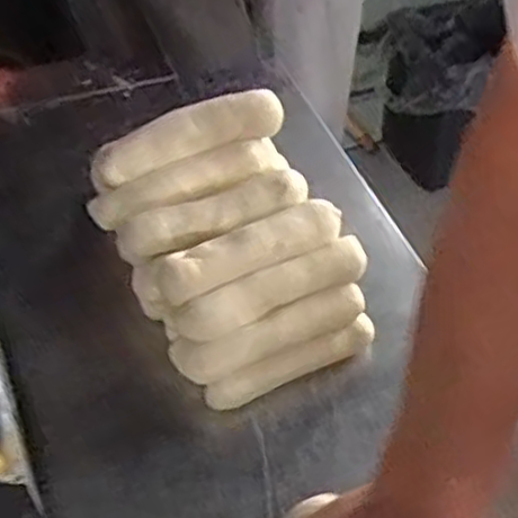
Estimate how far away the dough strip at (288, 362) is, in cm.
55.0
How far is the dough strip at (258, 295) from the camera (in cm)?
53.0
